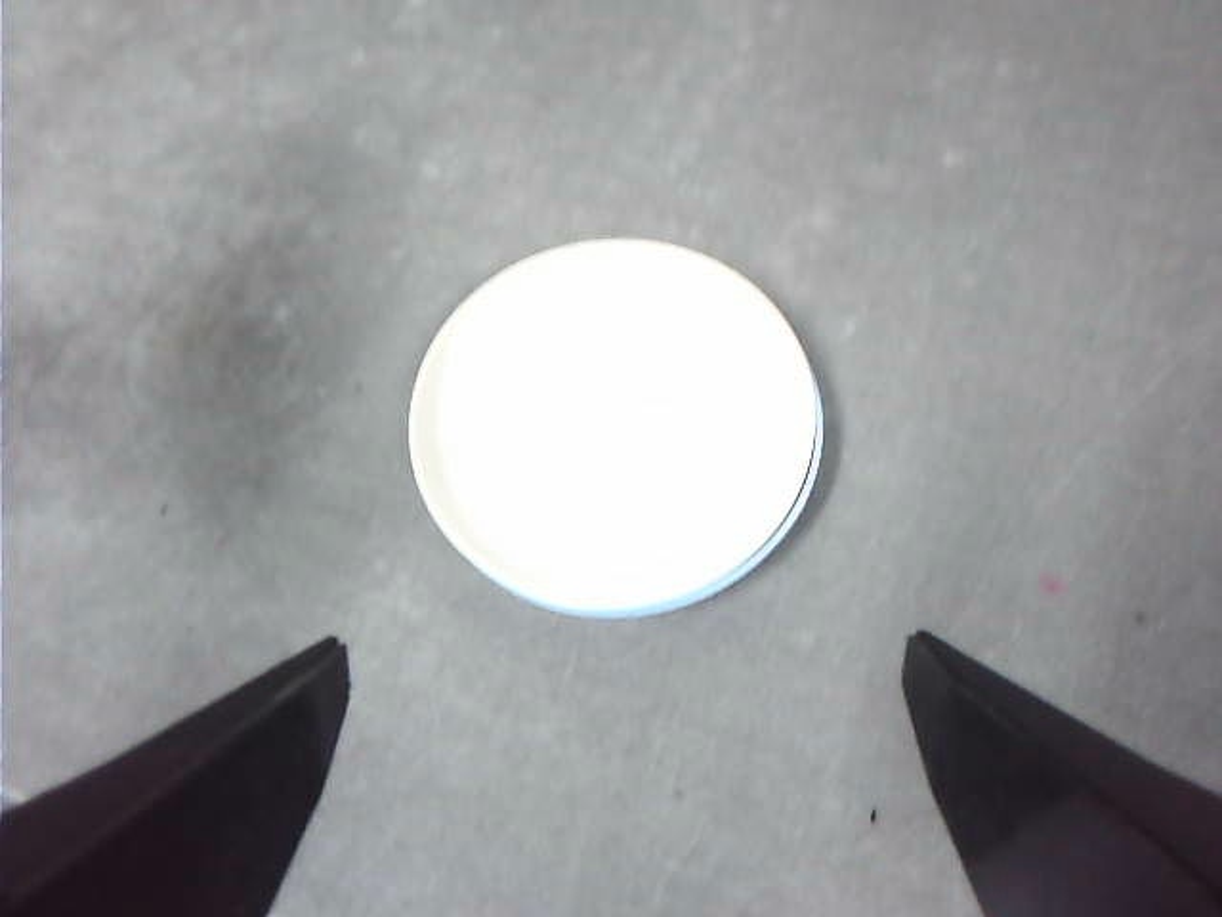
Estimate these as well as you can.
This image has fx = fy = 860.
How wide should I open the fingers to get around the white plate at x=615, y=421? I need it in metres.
Approximately 0.207 metres.
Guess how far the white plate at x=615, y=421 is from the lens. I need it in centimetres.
Approximately 46.1 centimetres.
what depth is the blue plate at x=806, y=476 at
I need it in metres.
Approximately 0.412 metres.
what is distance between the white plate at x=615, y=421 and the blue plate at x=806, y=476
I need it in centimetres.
Approximately 10.8 centimetres.
